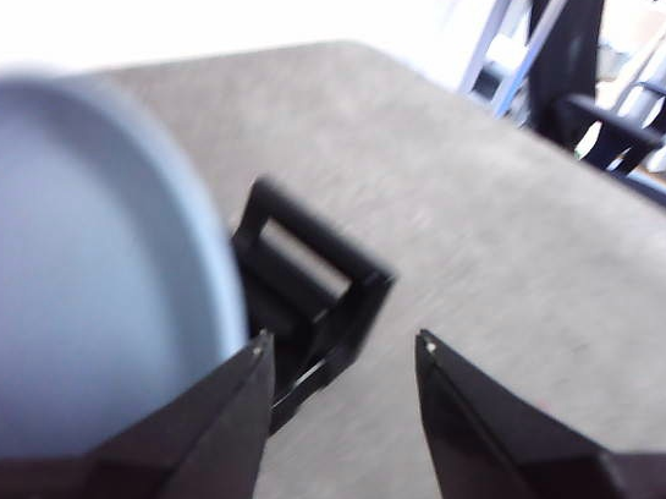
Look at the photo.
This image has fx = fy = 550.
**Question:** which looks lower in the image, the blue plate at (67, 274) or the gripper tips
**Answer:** the gripper tips

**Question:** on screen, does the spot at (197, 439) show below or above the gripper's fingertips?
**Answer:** below

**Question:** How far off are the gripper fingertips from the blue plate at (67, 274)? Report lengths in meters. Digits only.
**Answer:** 0.142

